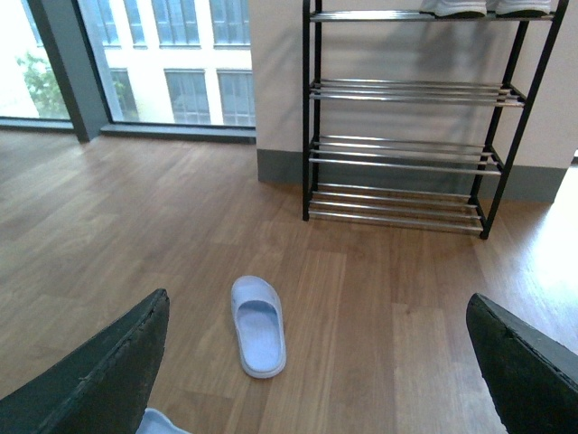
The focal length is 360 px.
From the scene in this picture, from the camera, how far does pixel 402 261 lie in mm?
931

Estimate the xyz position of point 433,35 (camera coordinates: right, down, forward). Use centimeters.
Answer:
(37.5, -48.1, 92.4)

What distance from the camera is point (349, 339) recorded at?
733 mm

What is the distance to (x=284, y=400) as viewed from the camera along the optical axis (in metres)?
0.633

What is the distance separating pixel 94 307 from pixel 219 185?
24.16 inches

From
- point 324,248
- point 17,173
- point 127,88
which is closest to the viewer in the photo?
point 324,248

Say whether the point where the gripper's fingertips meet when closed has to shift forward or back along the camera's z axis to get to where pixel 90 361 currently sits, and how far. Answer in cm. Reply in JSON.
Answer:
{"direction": "back", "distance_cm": 3.1}

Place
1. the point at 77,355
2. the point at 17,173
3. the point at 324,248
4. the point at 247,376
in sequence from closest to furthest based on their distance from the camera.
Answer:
the point at 77,355 → the point at 247,376 → the point at 324,248 → the point at 17,173

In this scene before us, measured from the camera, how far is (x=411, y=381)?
2.154ft

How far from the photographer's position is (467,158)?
1.138m

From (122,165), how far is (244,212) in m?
0.625

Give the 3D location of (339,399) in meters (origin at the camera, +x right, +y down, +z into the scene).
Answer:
(0.088, 0.315, 0.634)

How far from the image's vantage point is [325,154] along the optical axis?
118.8cm

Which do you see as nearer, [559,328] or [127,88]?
[559,328]

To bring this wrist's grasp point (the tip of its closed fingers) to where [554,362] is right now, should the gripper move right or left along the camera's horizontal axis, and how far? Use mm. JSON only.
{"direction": "right", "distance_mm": 45}

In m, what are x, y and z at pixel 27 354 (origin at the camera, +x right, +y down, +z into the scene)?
(-0.521, 0.266, 0.709)

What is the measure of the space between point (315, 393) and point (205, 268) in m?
0.420

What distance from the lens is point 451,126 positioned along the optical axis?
1094 millimetres

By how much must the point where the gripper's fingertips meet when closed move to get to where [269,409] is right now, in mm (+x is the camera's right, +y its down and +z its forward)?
(-42, 304, 521)

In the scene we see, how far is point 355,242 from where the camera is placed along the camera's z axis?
1.002 metres

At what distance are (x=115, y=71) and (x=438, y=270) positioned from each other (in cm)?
173.3

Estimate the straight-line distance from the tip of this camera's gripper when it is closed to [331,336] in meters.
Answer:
0.680

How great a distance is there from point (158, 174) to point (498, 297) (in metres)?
1.173

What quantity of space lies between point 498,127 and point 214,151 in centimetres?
107.8

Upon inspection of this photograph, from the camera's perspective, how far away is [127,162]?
1450 mm

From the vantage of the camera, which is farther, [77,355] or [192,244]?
[192,244]

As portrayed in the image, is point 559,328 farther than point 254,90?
No
